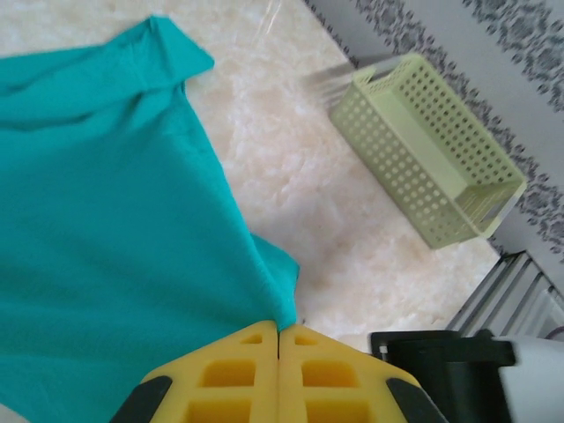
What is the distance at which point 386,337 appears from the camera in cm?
20.9

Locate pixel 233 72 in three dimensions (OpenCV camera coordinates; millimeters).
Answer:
(-64, -211, 514)

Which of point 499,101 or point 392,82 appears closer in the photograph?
point 499,101

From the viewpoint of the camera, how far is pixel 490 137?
22.70 inches

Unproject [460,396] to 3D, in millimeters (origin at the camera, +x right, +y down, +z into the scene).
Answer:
(93, 92, 173)

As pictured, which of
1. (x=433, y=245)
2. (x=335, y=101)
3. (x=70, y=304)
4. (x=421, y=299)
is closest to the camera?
(x=70, y=304)

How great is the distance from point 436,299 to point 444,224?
4.21 inches

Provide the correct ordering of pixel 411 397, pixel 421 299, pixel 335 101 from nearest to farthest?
pixel 411 397, pixel 421 299, pixel 335 101

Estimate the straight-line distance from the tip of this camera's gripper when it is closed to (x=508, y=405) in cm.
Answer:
14.0

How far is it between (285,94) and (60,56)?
302mm

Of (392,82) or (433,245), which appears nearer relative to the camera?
(433,245)

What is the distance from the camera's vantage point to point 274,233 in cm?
42.9

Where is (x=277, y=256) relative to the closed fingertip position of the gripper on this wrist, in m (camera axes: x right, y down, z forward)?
(0.000, 0.015, 0.309)

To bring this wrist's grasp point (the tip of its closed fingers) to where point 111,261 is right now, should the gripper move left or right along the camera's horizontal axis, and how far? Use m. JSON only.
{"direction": "left", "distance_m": 0.144}

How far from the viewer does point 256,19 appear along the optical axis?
1.932 feet

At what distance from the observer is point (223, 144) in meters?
0.453

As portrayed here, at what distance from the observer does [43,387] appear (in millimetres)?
251

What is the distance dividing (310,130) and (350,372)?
1.603 ft

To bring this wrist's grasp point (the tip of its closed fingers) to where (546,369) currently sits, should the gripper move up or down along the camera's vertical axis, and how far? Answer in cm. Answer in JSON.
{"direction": "down", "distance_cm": 3.8}

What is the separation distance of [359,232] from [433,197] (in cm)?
11.4

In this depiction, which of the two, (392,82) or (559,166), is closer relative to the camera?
(559,166)

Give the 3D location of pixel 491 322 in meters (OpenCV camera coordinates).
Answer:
(0.324, 0.162, 0.516)

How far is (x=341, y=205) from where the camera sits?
491 mm

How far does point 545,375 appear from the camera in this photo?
15.9 cm

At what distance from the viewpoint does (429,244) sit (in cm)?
52.7

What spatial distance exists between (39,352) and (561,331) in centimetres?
71.8

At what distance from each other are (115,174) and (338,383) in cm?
33.9
